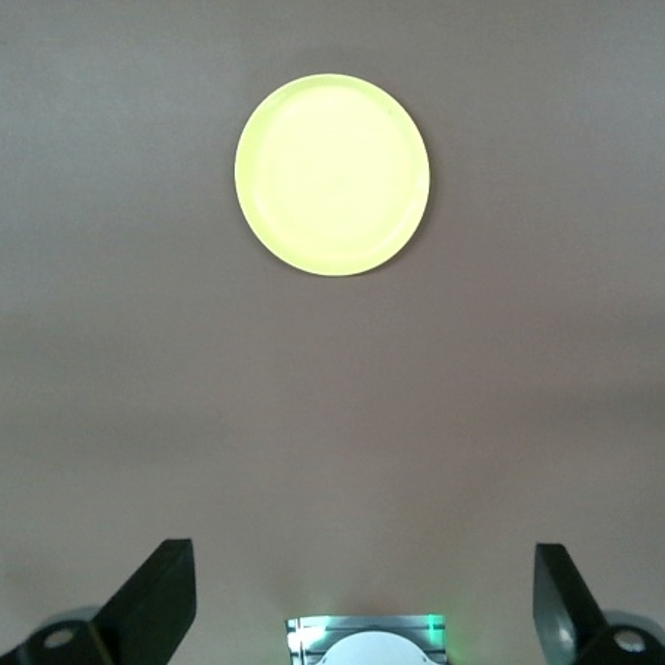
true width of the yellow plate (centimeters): 18.5
